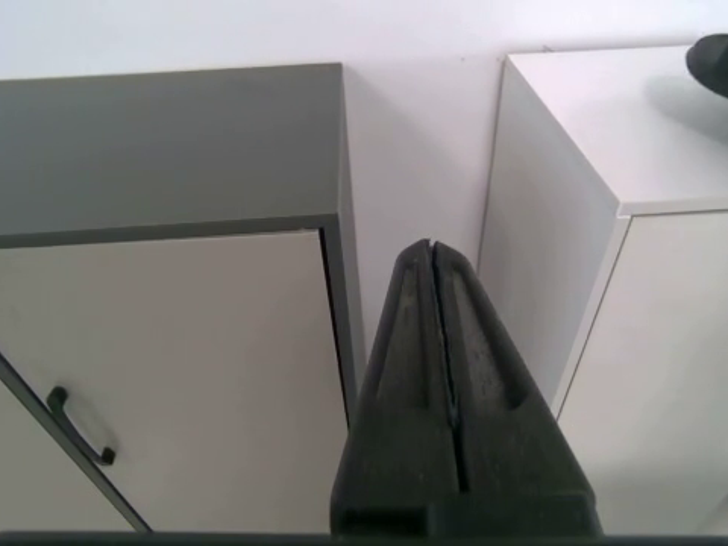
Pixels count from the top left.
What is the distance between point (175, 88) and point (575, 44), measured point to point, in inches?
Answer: Best guess: 14.4 in.
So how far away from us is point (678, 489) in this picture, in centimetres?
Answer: It's roughly 49.8 cm from the lens.
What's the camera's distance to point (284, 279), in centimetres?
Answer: It's 29.8 cm away.
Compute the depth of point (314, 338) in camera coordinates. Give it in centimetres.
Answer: I'd estimate 33.2 cm.
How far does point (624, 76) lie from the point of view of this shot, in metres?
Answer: Somewhere near 0.396 m.
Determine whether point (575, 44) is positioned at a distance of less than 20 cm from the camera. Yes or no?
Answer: No.
